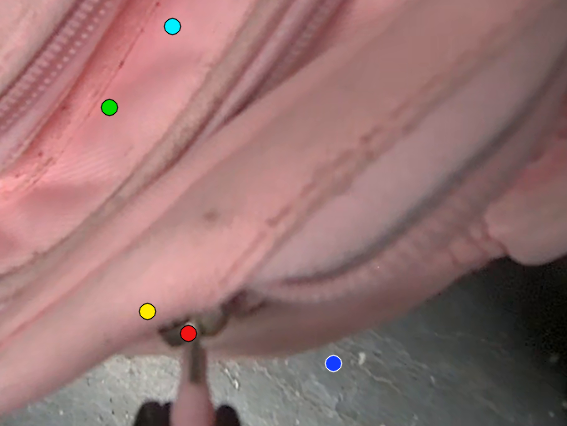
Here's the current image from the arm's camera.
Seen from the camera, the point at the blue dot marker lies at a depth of 7.7 inches.
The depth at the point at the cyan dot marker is 3.9 inches.
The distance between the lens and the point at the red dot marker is 3.6 inches.
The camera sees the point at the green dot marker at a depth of 4.1 inches.
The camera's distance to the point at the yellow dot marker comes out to 3.5 inches.
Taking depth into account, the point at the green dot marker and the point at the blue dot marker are 4.8 inches apart.
